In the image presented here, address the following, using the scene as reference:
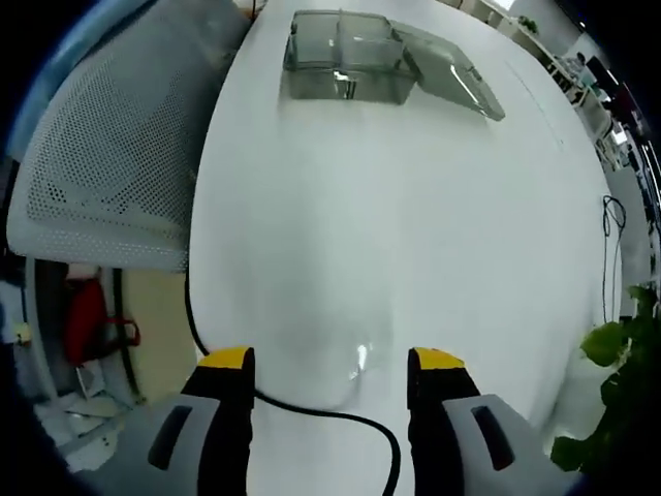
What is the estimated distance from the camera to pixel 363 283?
14.7cm

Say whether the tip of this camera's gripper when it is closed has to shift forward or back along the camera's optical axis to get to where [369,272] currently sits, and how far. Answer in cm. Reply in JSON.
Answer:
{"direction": "forward", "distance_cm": 2.3}

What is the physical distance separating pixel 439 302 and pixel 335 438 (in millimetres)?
139

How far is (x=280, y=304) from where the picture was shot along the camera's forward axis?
0.143 m

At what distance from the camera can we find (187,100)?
0.169 metres

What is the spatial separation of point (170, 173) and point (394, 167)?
0.191m

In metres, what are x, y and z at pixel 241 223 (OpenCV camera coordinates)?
(-0.065, -0.021, 0.148)

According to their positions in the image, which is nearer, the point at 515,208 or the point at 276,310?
the point at 276,310

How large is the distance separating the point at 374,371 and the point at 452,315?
74 millimetres

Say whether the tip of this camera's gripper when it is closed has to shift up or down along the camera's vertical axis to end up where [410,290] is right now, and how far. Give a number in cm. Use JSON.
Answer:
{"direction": "up", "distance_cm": 3.4}

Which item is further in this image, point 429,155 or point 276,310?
point 429,155

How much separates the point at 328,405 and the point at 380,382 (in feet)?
0.139

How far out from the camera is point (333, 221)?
0.498 feet

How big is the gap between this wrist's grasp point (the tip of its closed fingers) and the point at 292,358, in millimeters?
35

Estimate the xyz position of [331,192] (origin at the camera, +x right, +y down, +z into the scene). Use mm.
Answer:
(0, -43, 155)

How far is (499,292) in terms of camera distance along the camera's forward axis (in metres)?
0.152

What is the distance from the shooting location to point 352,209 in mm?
154

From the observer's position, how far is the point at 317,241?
0.490ft

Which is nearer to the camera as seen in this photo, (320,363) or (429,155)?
(320,363)

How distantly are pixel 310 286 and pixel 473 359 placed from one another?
0.154 meters

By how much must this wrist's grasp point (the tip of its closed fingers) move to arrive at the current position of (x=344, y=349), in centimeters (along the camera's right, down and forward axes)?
(0.5, 0.5, 1.5)

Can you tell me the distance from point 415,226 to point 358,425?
0.163m

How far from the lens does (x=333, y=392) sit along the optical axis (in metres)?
0.136

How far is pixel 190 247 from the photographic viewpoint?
144 millimetres

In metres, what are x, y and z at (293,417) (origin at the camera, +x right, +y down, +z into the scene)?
(-0.029, 0.127, 0.131)
